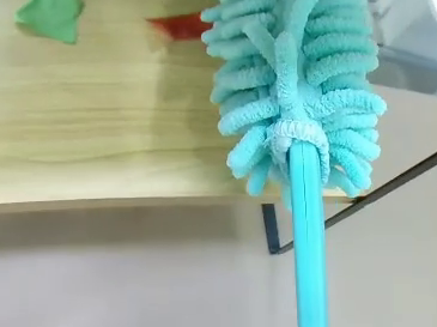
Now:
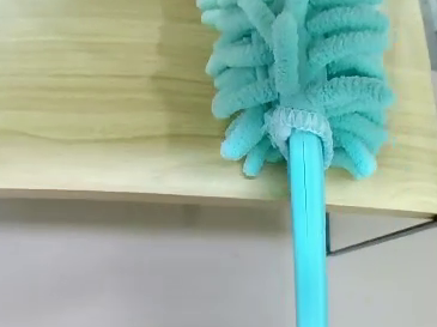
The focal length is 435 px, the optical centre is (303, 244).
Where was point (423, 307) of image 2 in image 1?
[374, 293]
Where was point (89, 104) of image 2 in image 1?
[73, 134]
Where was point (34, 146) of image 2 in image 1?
[31, 170]
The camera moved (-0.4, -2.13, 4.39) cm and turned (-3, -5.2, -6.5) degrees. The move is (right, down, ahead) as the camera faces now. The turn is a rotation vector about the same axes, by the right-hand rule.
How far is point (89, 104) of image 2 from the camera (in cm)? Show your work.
Match in image 1: (73, 134)
Lens distortion: too large to triangulate
Depth by eye ≈ 15.5 cm
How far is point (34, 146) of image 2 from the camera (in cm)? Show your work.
Match in image 1: (31, 170)
Lens distortion: too large to triangulate
Depth by eye ≈ 14.5 cm
